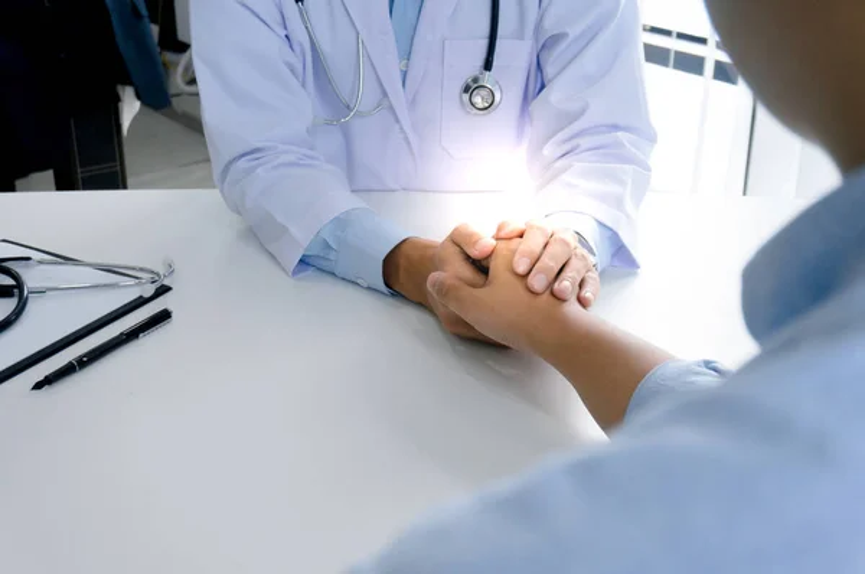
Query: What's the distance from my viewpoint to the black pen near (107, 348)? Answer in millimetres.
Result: Approximately 1049 mm
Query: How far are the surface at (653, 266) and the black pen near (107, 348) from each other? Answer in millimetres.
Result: Approximately 472 mm
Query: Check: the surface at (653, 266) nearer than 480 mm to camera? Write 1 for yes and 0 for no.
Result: 0
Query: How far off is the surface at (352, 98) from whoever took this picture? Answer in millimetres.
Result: Approximately 1402 mm
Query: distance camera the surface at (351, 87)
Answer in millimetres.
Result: Approximately 1399 mm
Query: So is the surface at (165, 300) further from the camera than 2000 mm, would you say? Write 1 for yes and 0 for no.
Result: 0
